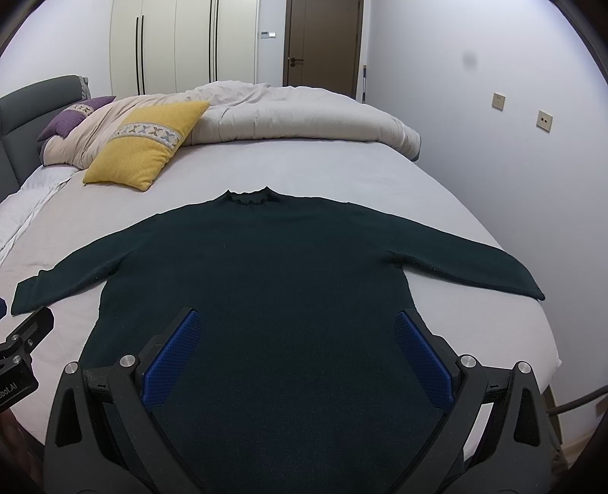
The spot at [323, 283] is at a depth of 0.384 metres.
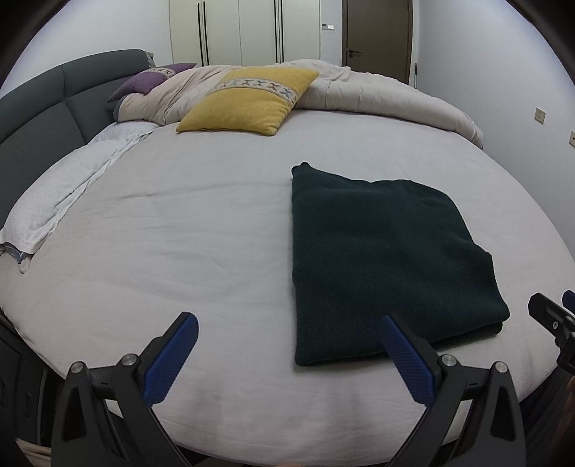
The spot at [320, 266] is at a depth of 0.228 metres.
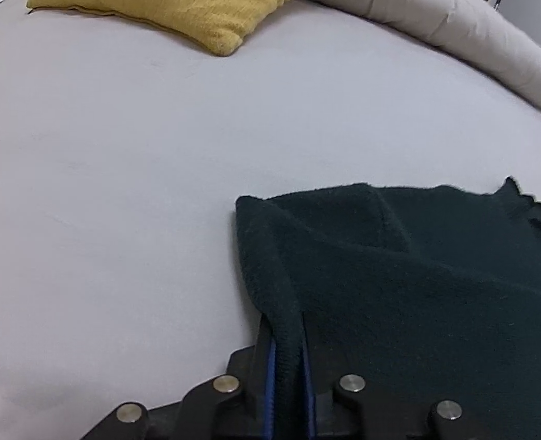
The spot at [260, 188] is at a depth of 0.162 metres.
